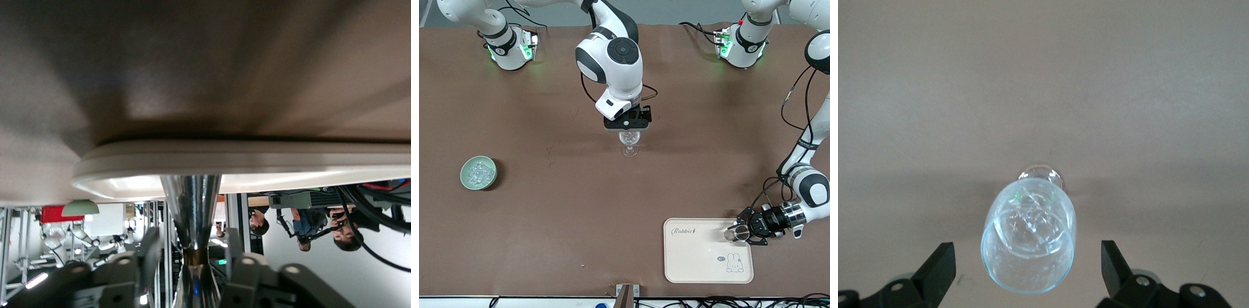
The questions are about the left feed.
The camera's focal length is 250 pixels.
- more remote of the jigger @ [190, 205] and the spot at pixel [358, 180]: the spot at pixel [358, 180]
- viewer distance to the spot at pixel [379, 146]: 11.8 cm
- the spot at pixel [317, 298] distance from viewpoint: 9.1 cm
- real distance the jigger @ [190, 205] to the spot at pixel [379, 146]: 9.5 cm
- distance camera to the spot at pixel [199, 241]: 13.0 cm
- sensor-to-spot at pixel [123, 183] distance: 25.7 cm
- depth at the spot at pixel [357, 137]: 11.7 cm
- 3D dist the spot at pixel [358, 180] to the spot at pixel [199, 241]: 16.7 cm
